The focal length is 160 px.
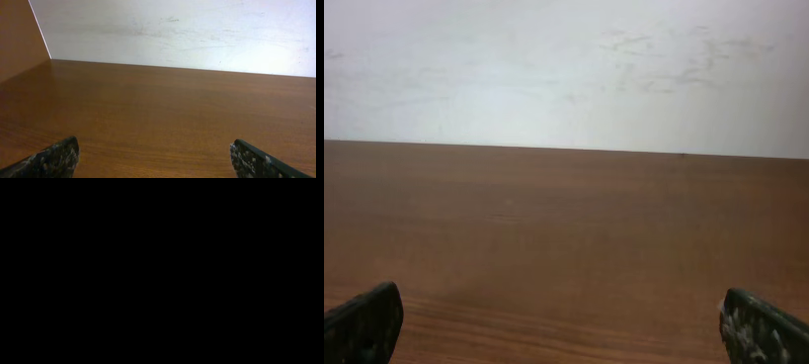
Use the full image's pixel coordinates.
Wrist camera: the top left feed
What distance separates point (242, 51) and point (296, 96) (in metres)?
0.209

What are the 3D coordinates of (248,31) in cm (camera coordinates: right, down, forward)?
(29.9, -19.0, 52.6)

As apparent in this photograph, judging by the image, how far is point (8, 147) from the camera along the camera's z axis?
0.958 feet

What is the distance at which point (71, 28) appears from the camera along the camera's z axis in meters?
0.601

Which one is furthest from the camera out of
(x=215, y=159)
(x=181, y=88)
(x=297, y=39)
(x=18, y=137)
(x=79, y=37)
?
(x=79, y=37)

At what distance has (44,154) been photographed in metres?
0.068

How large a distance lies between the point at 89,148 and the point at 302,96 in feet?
1.892

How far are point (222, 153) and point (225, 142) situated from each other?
2.7 centimetres

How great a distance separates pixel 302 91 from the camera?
0.486 meters

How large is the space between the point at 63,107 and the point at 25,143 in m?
0.112

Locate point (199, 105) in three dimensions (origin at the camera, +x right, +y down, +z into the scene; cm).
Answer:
(10.6, 4.3, 41.1)

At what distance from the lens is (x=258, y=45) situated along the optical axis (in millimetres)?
544

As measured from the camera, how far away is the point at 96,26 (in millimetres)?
585

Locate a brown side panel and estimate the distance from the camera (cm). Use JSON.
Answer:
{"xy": [19, 45], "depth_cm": 54.3}

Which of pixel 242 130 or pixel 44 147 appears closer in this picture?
pixel 44 147

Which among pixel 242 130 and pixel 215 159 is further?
pixel 242 130

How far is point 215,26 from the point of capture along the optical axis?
20.95 inches

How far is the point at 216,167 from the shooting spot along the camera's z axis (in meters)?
0.266
